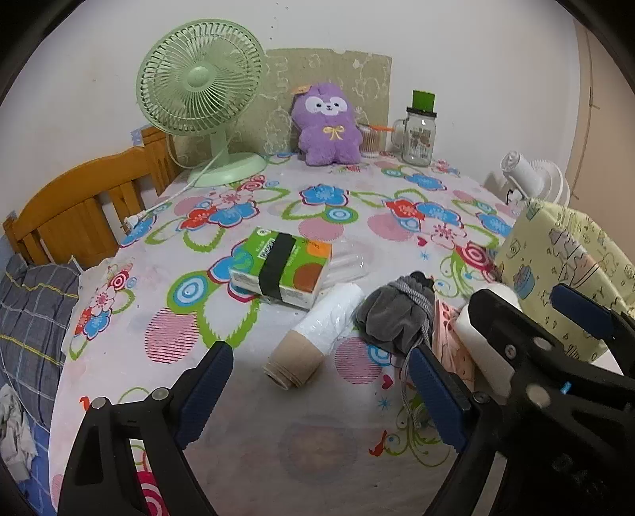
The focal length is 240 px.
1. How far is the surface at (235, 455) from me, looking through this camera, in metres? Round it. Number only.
0.11
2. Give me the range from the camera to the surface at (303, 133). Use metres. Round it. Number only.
0.44
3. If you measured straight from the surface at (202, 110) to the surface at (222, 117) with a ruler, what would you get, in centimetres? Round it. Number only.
4
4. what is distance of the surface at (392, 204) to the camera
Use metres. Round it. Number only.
0.34
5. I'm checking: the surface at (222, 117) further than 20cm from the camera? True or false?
True.
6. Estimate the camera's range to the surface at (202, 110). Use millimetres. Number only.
280
